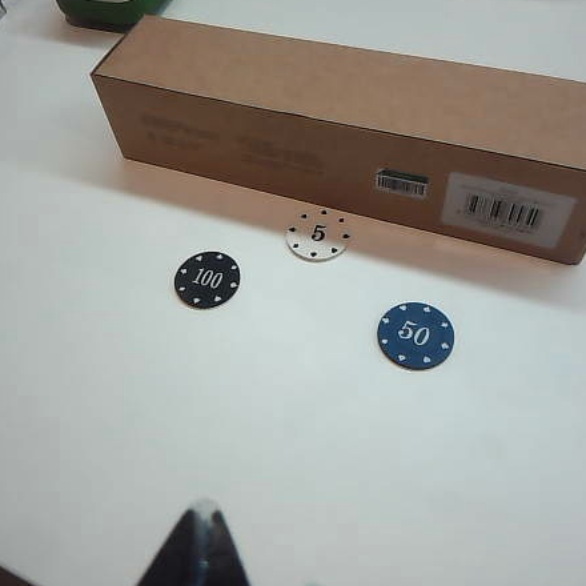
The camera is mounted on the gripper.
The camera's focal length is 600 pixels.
[INFO] lateral correction for the brown rectangular box seen at (358, 107): right
[INFO] the white chip seen at (318, 236) side relative to gripper (left/right): right
